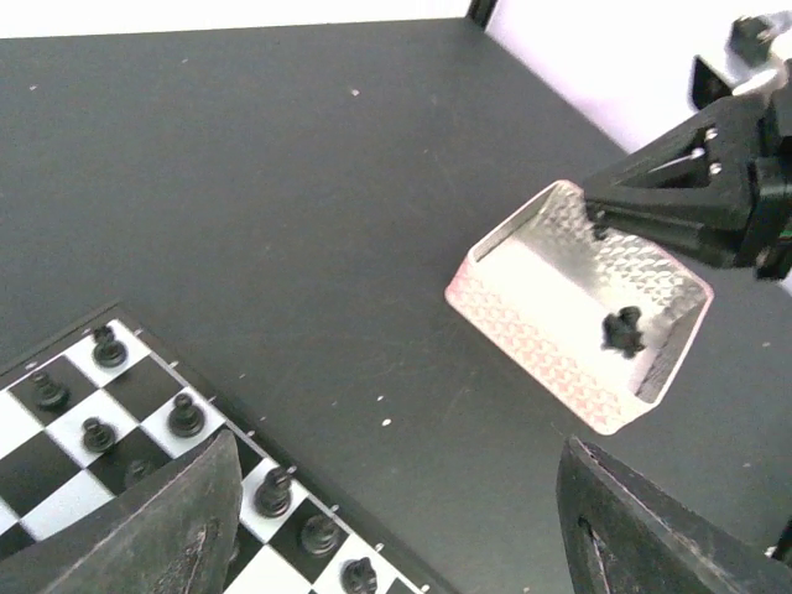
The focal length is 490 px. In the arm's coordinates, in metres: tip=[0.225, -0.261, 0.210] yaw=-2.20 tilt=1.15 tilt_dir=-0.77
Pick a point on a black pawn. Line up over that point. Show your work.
Black pawn: pixel (186, 420)
Spot straight below the gripper: below the picture
Error right in the picture ≈ -0.069 m
Error up in the picture ≈ 0.078 m
Picture right, in the arm's axes = (cos(yaw), sin(yaw)) = (cos(-2.20), sin(-2.20)) = (-0.589, -0.808)
Picture up, in the arm's axes = (-sin(yaw), cos(yaw)) = (0.808, -0.589)
Move = error right × picture right + error up × picture up = -0.069 × (-0.589, -0.808) + 0.078 × (0.808, -0.589) = (0.104, 0.010) m
Goal = tip + move = (0.225, -0.261) + (0.104, 0.010) = (0.329, -0.251) m
Distance to move = √(0.104² + 0.010²) = 0.104 m
Lined up before the move (within 0.02 m)? 0.104 ≥ 0.02, so no
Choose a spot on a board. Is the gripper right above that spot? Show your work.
Board: pixel (56, 482)
Spot straight below the gripper: below the picture
Error right in the picture ≈ -0.122 m
Error up in the picture ≈ 0.044 m
Picture right, in the arm's axes = (cos(yaw), sin(yaw)) = (cos(-2.20), sin(-2.20)) = (-0.589, -0.808)
Picture up, in the arm's axes = (-sin(yaw), cos(yaw)) = (0.808, -0.589)
Move = error right × picture right + error up × picture up = -0.122 × (-0.589, -0.808) + 0.044 × (0.808, -0.589) = (0.107, 0.073) m
Goal = tip + move = (0.225, -0.261) + (0.107, 0.073) = (0.332, -0.188) m
Distance to move = √(0.107² + 0.073²) = 0.130 m
Lined up (within 0.02 m)? 0.130 ≥ 0.02, so no
